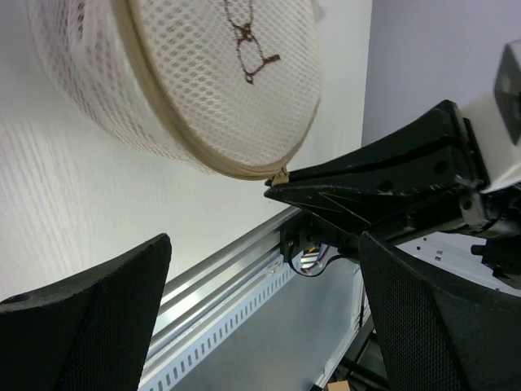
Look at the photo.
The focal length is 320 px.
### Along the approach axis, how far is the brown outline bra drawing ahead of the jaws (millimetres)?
The fingertips would draw level with the brown outline bra drawing after a forward move of 104 mm.

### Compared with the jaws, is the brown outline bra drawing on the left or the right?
To line up with the brown outline bra drawing, the gripper must shift left.

